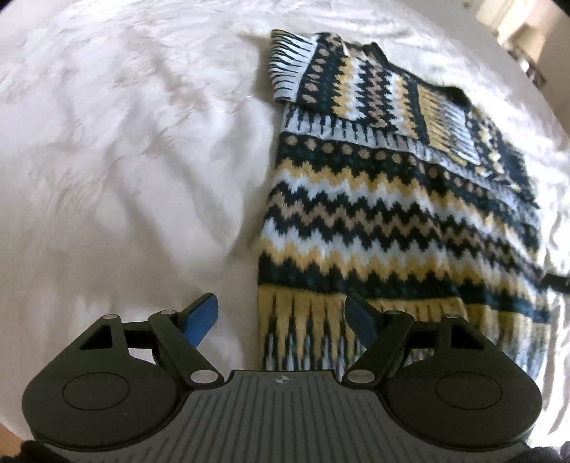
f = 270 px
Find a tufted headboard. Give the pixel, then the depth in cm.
tufted headboard not found
Tell me how far into the scene point (472, 127) sits, measured from the camera.
27.4 cm
How far from the camera would you say the white bedsheet near (125, 160) is?
18.4 cm
